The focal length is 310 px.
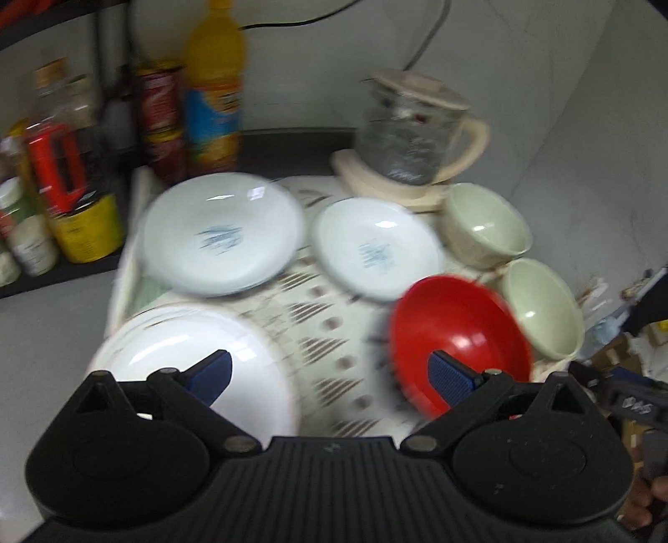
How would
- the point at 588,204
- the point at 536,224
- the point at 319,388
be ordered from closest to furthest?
the point at 319,388
the point at 588,204
the point at 536,224

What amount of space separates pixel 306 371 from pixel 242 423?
84mm

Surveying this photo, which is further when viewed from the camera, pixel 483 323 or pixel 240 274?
pixel 240 274

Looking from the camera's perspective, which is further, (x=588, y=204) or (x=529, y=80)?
(x=588, y=204)

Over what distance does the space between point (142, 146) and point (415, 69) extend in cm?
48.9

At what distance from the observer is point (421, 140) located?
1.258ft

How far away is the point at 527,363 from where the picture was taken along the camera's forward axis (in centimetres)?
26.8

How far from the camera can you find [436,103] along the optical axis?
0.338 metres

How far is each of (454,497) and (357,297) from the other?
32.8 centimetres

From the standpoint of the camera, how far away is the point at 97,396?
0.072 metres

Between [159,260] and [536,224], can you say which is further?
[536,224]

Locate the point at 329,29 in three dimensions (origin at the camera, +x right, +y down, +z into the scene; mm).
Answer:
(-2, -384, 366)

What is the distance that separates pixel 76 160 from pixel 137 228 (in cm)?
11.4

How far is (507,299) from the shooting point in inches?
13.08

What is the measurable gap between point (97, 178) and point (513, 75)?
33.10 inches

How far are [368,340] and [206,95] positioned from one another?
13.94 inches

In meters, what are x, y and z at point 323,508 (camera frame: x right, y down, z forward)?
(-0.001, 0.039, 0.042)

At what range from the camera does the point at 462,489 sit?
1.79 inches

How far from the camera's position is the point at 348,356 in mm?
322

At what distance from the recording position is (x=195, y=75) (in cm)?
29.5

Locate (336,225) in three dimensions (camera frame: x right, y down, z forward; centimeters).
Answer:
(0.8, -7.1, 41.0)

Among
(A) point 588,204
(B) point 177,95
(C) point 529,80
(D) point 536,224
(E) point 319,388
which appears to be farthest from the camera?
(D) point 536,224

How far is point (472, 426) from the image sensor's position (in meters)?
0.066
